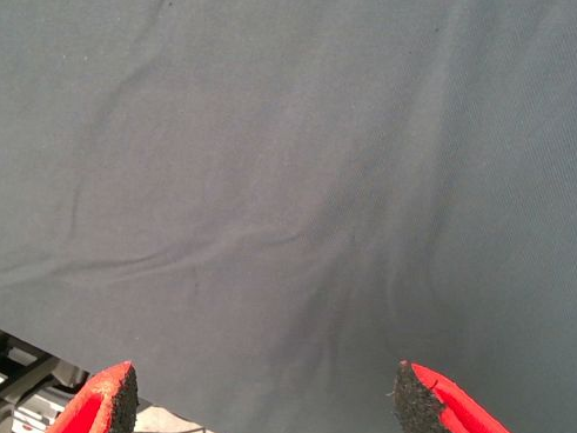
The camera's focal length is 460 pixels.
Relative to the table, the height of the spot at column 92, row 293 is 0 millimeters.
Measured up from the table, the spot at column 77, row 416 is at 181 millimeters.
